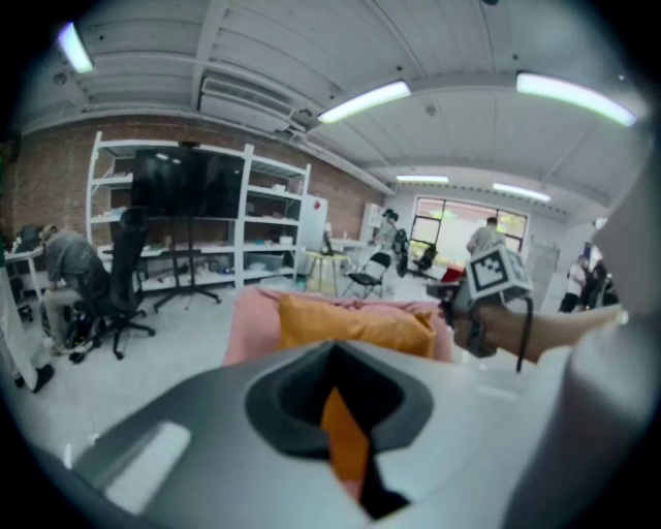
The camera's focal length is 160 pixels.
Operator: Does pixel (360, 308) appear deeper in the image than pixel (296, 235)?
Robot: No
Operator: Need to know how much deeper pixel (325, 182) is than pixel (380, 125).
Robot: 1.37 m
Operator: how far is it pixel (325, 182) to pixel (416, 294)
Robot: 3.23 m
Operator: Compute the depth of pixel (289, 177) in camera coordinates.
Robot: 2.65 m
Operator: Pixel (416, 294) or pixel (202, 213), which one's closer?
Robot: Pixel (202, 213)
Operator: Pixel (360, 308) from pixel (202, 213), distance?
Robot: 1.94 m
